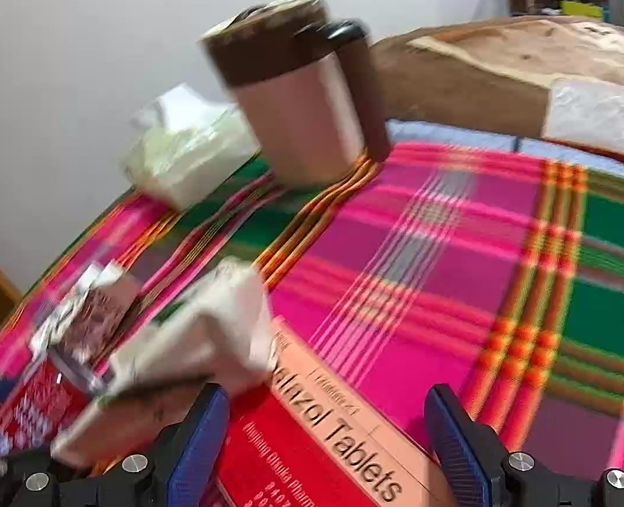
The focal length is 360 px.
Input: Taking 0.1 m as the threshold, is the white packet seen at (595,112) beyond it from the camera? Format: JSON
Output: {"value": true}
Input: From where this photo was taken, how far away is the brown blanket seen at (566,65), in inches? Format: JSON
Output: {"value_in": 20.0}
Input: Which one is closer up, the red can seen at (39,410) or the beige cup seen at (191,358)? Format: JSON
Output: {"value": "beige cup"}
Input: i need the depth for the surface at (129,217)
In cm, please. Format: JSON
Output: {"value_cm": 34.0}
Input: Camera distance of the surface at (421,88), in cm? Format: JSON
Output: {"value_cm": 46.9}
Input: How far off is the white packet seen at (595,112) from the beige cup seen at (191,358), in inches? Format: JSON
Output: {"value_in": 12.3}
